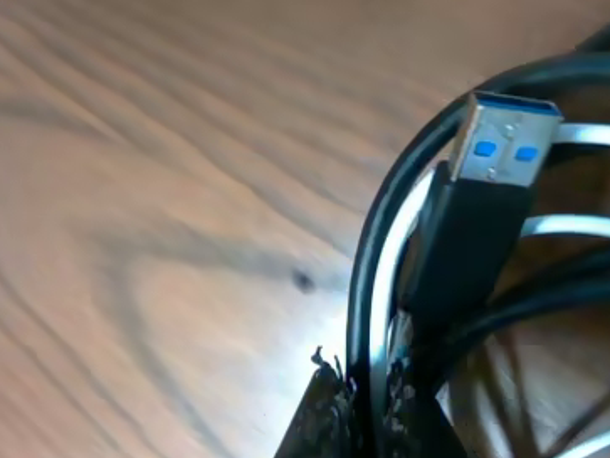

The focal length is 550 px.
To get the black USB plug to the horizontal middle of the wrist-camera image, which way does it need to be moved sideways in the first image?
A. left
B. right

A

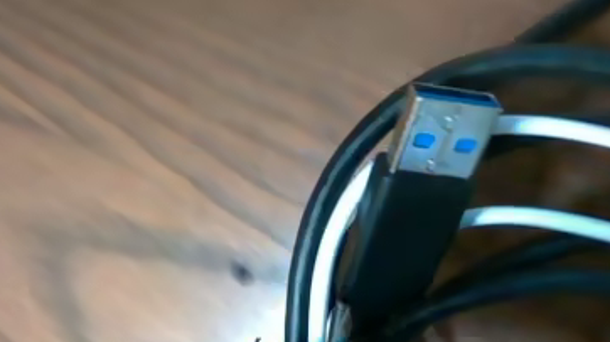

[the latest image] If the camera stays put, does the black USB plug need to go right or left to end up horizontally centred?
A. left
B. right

A

